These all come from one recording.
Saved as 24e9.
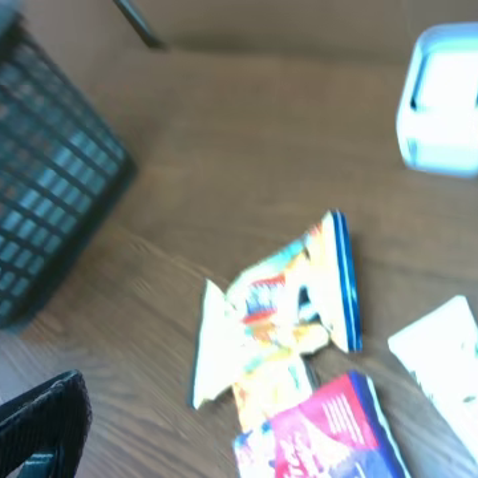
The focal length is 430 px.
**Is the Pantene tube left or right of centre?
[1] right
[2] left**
1

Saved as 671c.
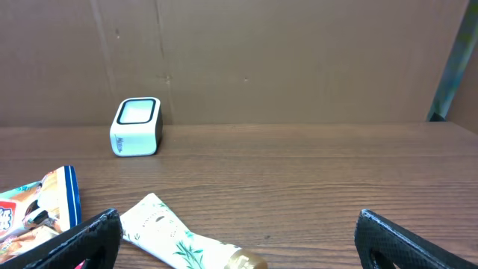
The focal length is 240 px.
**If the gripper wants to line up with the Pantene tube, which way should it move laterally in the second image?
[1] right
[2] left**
2

